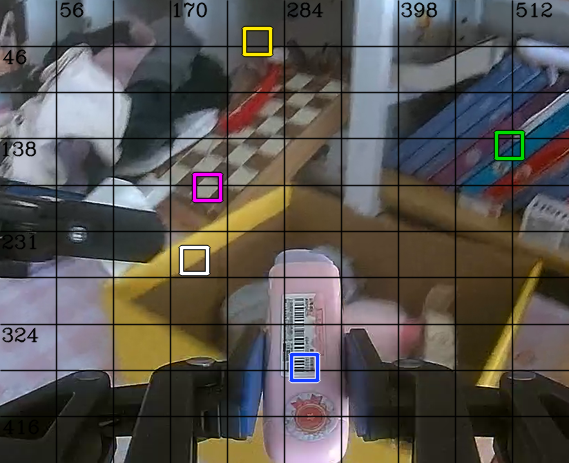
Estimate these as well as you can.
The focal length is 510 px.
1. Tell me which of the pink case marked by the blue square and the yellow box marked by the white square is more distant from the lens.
The yellow box.
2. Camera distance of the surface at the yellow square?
96.3 centimeters.
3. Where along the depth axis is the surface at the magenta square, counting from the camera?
60.7 centimeters.
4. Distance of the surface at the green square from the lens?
57.1 centimeters.
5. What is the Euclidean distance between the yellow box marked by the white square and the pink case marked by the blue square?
27.3 centimeters.
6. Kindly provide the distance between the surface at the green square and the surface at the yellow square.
57.6 centimeters.
